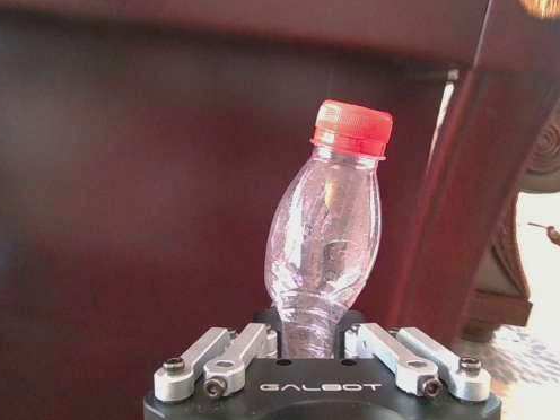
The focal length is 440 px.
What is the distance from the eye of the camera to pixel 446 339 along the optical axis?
0.43 meters

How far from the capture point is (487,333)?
1.23m

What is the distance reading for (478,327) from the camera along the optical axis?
4.013 feet

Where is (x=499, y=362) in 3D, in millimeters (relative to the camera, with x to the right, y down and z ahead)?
(586, 409, 1158)

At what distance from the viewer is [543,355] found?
1224mm

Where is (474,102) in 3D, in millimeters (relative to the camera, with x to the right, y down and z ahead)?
(151, -84, 341)

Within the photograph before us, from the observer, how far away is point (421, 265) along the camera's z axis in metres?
0.42

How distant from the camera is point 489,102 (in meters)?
0.34

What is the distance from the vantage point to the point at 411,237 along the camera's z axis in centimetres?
41.5

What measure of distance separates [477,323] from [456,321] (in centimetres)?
89.6

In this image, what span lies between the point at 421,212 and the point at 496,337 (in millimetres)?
1078

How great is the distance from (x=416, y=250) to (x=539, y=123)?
0.486 feet

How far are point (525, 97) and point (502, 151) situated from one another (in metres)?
0.05

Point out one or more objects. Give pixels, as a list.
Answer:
- clear bottle [325, 233]

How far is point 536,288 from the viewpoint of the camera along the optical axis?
5.411 feet
